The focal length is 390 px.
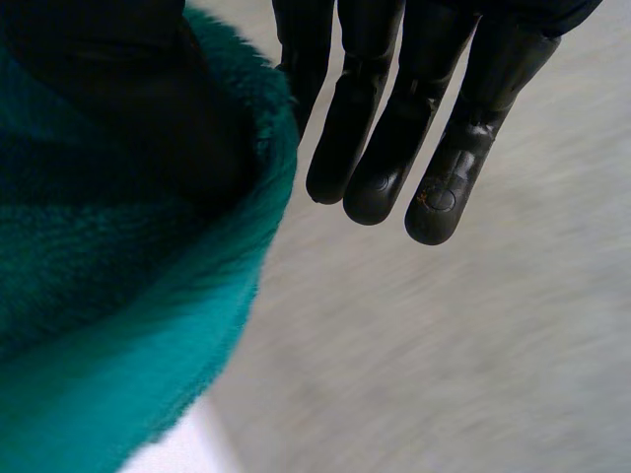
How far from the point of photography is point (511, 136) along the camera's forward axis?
0.55m

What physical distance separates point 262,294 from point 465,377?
12.43 inches

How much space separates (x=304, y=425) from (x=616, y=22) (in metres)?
0.73

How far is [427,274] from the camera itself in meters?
0.56

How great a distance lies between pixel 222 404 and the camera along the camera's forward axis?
593mm

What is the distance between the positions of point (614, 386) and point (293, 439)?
44.8cm

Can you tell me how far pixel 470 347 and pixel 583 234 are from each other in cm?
22.0

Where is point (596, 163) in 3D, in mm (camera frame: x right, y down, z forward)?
(395, -98, 534)

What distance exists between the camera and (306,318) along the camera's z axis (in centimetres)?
58.1

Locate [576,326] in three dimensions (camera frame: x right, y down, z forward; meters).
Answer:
(0.361, 0.128, 0.525)

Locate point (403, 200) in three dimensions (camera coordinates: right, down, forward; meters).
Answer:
(0.134, -0.048, 0.569)

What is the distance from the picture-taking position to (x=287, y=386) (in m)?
0.58

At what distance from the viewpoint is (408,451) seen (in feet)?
1.80

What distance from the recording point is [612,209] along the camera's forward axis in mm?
527

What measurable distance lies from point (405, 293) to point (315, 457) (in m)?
0.28

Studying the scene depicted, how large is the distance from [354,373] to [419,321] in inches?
4.78

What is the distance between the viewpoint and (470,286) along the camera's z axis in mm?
549

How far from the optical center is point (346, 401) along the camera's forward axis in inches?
22.26
